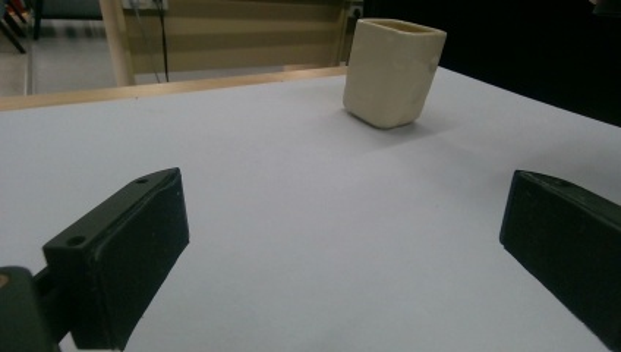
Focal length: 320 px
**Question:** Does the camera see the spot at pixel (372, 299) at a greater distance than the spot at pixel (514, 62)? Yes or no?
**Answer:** no

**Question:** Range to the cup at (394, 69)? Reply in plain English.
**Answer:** It's roughly 0.333 metres from the lens.

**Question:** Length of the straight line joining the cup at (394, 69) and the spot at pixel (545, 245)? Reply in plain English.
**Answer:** 0.285 metres

